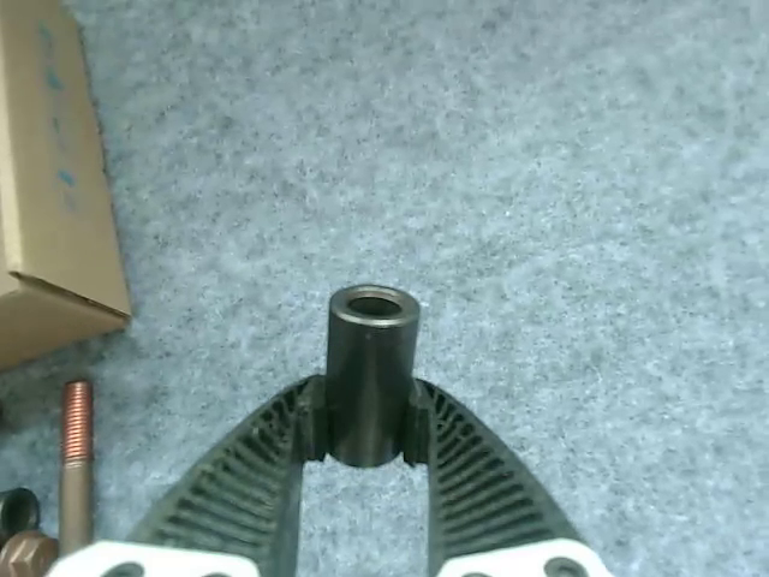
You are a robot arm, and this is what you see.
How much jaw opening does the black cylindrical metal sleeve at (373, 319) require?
Roughly 17 mm.
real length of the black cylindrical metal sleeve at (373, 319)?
Roughly 38 mm.
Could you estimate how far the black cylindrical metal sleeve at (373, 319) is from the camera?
Roughly 104 mm.
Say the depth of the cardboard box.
Roughly 165 mm.
